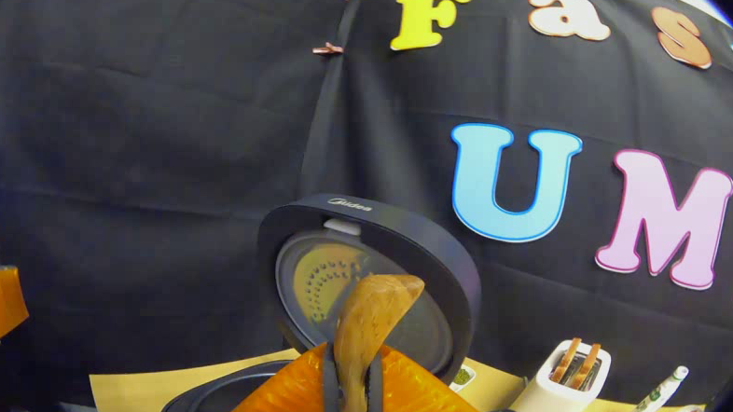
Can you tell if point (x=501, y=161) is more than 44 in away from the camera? no
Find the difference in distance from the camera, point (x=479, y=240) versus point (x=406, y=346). around 17.6 in
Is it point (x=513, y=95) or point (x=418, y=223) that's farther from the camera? point (x=513, y=95)
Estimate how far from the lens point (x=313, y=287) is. around 11.5 in
